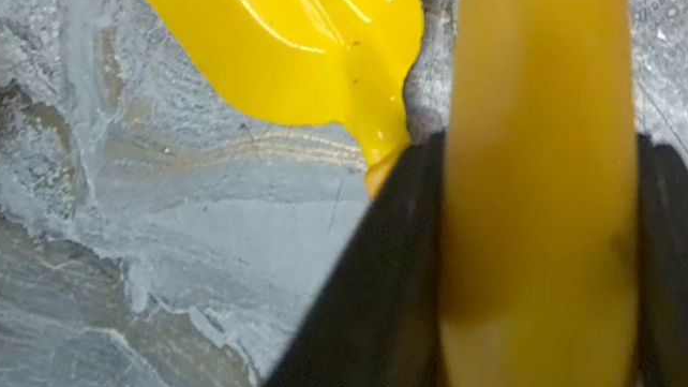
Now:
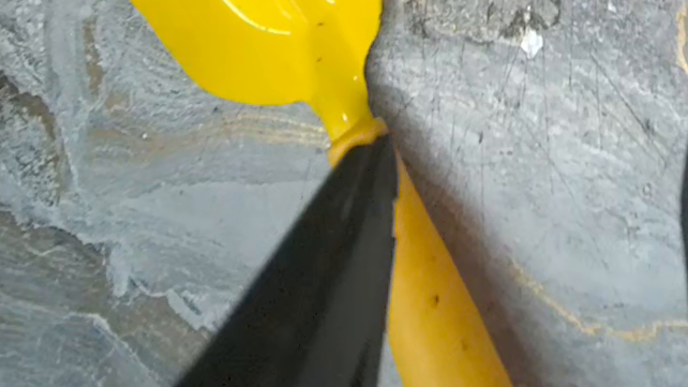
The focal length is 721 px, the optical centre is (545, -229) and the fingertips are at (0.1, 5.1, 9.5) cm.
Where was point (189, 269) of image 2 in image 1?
[212, 287]
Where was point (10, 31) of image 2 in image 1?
[22, 39]
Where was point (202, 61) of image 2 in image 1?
[230, 77]
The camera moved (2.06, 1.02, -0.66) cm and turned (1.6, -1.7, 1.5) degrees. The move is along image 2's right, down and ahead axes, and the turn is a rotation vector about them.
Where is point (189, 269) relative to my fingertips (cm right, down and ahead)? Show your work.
Same point in image 1: (212, 287)
Lens distortion: small
Corrected for the turn = (212, 287) rotated by (-1.6, 1.7, -1.5) degrees = (245, 319)
Parallax in x = 245 − 189 = 56 px
Pixels from centre = 245 − 545 = -300 px
Depth = (focal length × move right − pixels from centre × move ahead) ÷ parallax = (721 × 2.06 − (-300) × (-0.66)) ÷ 56 = (1485.26 − 198) ÷ 56 = 1287.26 ÷ 56 = 23.0 cm
Right of the camera ≈ -11.3 cm
Down from the camera ≈ 14.9 cm
Offset = (right, down, depth) − fingertips = (-11.3, 14.9, 23.0) − (0.1, 5.1, 9.5) = (-11.4, 9.8, 13.5) cm
Is that point where the fingertips would close? no
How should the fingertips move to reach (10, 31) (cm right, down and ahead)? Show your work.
Same point in image 1: (22, 39)
Lens distortion: small
Corrected for the turn = (22, 39) rotated by (-1.6, 1.7, -1.5) degrees = (56, 70)
Parallax in x = 56 − 10 = 46 px
Pixels from centre = 56 − 545 = -489 px
Depth = (focal length × move right − pixels from centre × move ahead) ÷ parallax = (721 × 2.06 − (-489) × (-0.66)) ÷ 46 = (1485.26 − 322.74) ÷ 46 = 1162.52 ÷ 46 = 25.3 cm
Right of the camera ≈ -18.7 cm
Down from the camera ≈ 8.6 cm
Offset = (right, down, depth) − fingertips = (-18.7, 8.6, 25.3) − (0.1, 5.1, 9.5) = (-18.8, 3.5, 15.8) cm
Is that point where the fingertips would close? no
